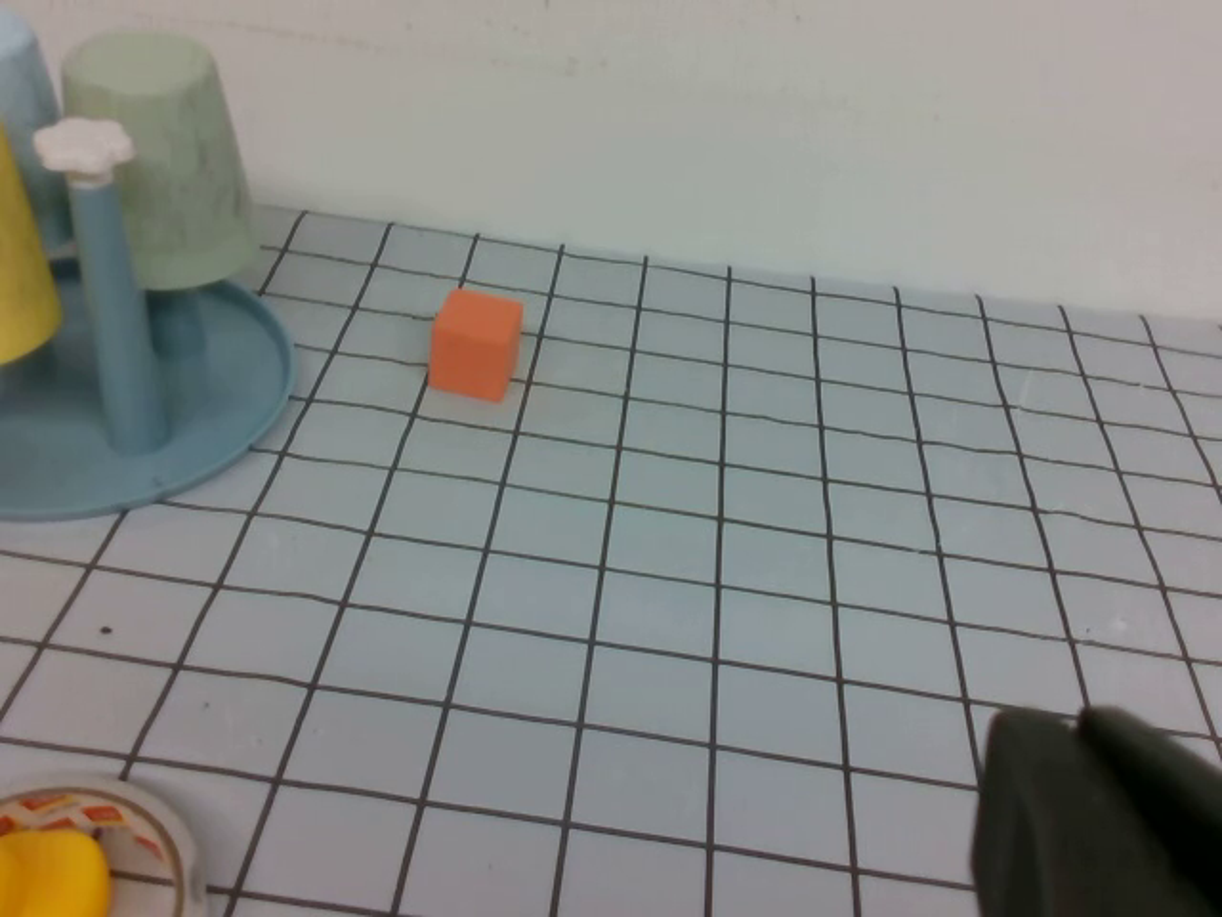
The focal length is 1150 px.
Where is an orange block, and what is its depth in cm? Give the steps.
Location: (474, 344)
Edge pixels: (464, 397), (484, 295)
Span in the image = √((484 − 464)² + (397 − 295)²) = 104 px
True span ≈ 5.0 cm
Distance from the camera = focal length × true span ÷ span in the image = 1150 × 5.0 ÷ 104 = 55.3 cm
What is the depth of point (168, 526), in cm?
47.1
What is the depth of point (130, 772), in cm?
38.5
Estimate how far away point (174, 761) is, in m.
0.391
